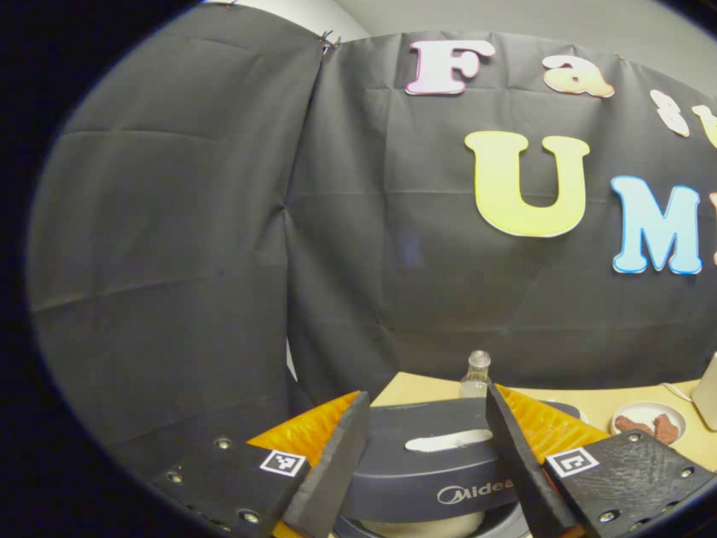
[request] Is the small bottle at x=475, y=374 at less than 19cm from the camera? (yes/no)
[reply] No
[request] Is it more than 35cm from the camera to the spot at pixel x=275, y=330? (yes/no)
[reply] Yes
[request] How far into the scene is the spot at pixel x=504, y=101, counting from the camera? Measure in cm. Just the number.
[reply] 56.0
